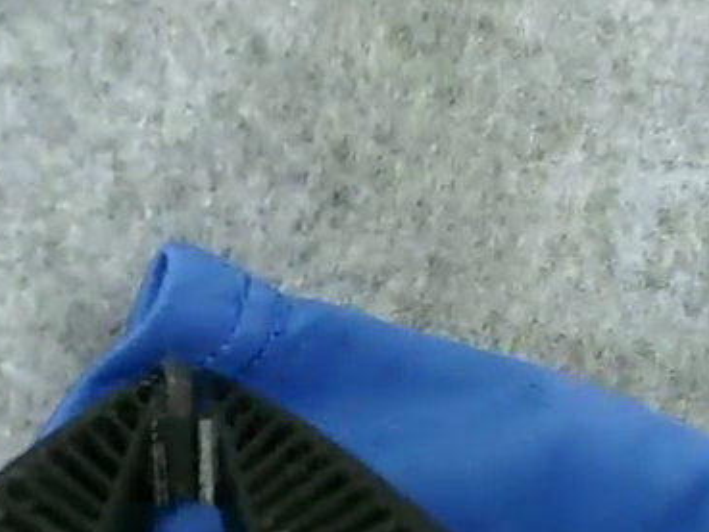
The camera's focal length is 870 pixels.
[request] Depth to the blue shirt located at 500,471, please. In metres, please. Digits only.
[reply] 0.134
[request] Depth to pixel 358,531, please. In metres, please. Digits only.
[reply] 0.098
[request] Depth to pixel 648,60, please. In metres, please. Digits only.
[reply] 0.157
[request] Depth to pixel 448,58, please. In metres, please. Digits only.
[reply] 0.142
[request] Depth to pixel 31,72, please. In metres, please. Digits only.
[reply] 0.117
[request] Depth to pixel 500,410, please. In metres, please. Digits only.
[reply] 0.136
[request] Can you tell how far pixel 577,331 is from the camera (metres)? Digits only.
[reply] 0.153
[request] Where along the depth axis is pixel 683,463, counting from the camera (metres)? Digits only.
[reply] 0.142
